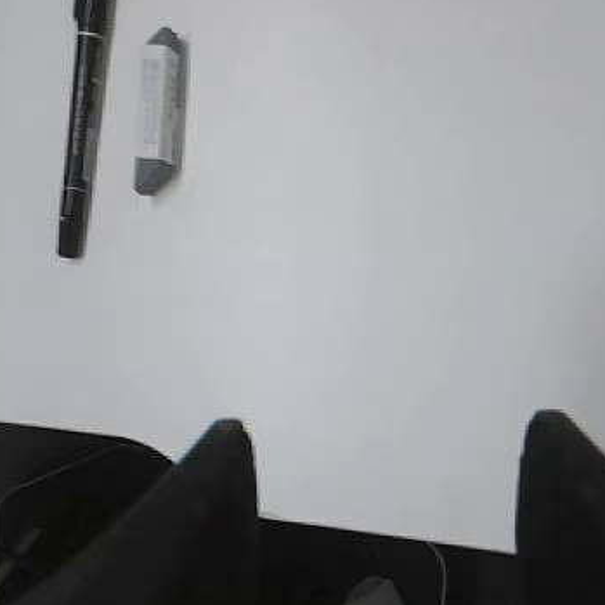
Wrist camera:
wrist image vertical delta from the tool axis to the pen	18 mm up.
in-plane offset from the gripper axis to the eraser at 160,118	84 mm to the left, then 2 mm up.
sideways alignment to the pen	114 mm to the left.
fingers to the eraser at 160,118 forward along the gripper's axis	233 mm.
